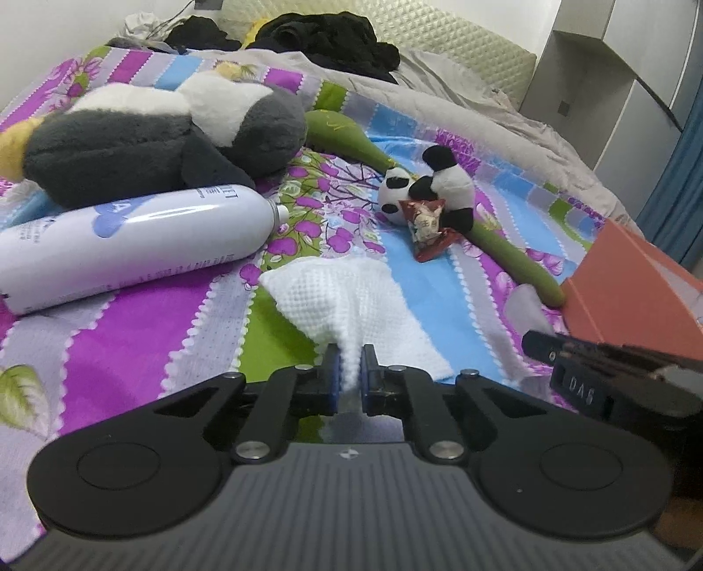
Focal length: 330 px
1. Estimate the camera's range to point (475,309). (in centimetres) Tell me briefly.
Roughly 28.1 cm from the viewpoint.
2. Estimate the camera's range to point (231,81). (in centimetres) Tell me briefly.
Roughly 27.4 cm from the viewpoint.
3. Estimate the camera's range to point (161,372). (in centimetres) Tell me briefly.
Roughly 14.8 cm from the viewpoint.
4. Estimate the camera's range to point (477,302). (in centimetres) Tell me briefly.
Roughly 28.9 cm from the viewpoint.
